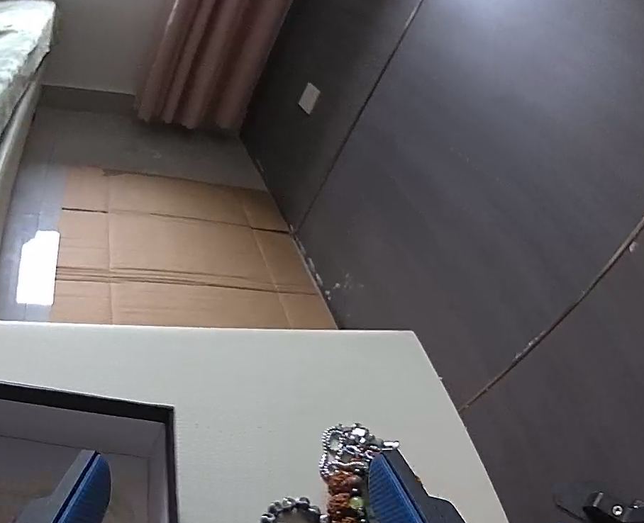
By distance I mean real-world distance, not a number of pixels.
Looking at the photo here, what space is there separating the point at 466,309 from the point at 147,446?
690 millimetres

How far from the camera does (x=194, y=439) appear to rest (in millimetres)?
242

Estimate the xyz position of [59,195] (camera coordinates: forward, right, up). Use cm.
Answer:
(100.9, -68.4, 20.5)

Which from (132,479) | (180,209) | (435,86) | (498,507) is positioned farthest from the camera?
(180,209)

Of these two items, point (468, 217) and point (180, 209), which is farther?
point (180, 209)

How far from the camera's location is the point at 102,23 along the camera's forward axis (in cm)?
124.1

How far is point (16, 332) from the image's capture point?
231mm

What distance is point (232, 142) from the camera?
1.694 metres

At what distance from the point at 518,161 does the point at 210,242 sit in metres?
0.785

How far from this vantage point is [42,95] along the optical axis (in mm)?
1293

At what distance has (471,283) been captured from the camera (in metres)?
0.787

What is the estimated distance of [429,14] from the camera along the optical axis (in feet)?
2.999

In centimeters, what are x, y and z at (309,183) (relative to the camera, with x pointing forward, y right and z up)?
(128.8, -3.2, 23.3)

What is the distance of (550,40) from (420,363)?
66.9 centimetres

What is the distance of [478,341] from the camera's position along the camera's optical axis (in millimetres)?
755

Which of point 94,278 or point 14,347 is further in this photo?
point 94,278

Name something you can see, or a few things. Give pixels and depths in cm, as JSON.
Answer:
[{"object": "bench", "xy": [234, 366], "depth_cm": 30.1}, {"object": "black box", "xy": [163, 436], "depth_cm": 18.7}]

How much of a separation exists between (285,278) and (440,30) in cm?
75.3
